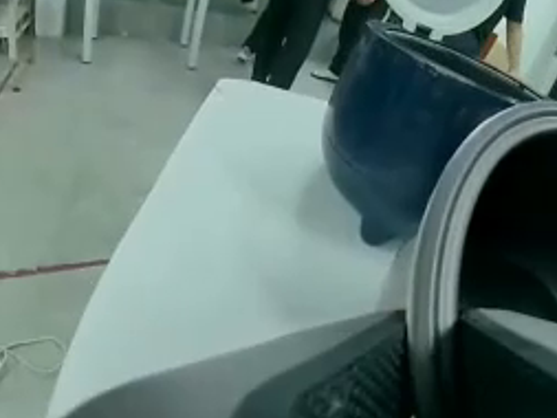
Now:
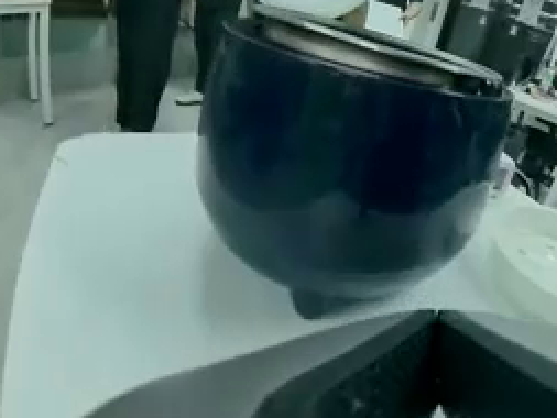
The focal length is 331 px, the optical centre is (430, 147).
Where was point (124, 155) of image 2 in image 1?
[270, 104]
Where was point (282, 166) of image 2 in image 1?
[383, 121]
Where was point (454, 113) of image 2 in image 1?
moved
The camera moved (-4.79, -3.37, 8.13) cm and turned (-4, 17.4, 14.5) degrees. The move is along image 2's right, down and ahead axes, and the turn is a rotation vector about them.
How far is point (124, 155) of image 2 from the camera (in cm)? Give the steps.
Match in image 1: (270, 104)
Lens distortion: too large to triangulate
Depth ≈ 36.4 cm
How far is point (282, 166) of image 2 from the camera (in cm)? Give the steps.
Match in image 1: (383, 121)
Lens distortion: too large to triangulate
Depth ≈ 20.1 cm
